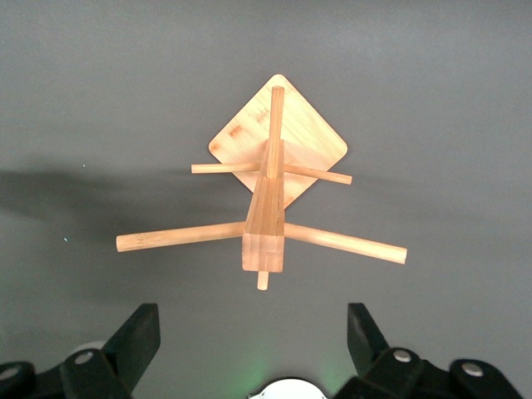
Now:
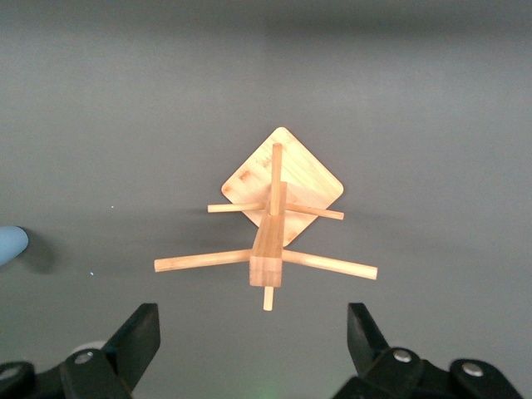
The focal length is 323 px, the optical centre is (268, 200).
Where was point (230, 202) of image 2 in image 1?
[218, 162]
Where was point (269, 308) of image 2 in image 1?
[264, 288]
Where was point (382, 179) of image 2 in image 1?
[391, 138]
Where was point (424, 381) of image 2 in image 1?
on the gripper
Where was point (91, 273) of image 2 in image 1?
[65, 239]
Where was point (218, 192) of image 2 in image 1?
[204, 150]
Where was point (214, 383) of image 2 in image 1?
[202, 352]
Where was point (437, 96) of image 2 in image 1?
[462, 40]
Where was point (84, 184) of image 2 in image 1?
[49, 139]
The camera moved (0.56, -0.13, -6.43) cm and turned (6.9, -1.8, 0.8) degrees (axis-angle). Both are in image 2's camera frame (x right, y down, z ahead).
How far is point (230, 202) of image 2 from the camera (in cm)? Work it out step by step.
Same point in image 1: (218, 162)
Lens distortion: small
With the camera's turn undone = (218, 162) rotated by (-6.9, 1.8, -0.8) degrees = (228, 202)
Disparity in x = 228 - 230 = -2 px, too small to triangulate
Depth by eye: about 59.4 cm
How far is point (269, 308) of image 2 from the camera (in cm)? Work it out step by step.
Same point in image 1: (264, 288)
Lens distortion: small
With the camera's turn undone = (264, 288) rotated by (-6.9, 1.8, -0.8) degrees = (276, 331)
Disparity in y = 331 - 308 = 23 px
Pixels from centre = 331 - 200 = 131 px
Depth = (focal length * move down - pixels from centre * move ahead) / disparity = (323 * (-0.13) - 131 * (-6.43)) / 23 = (-41.99 - (-842.33)) / 23 = 800.34 / 23 = 34.8 cm
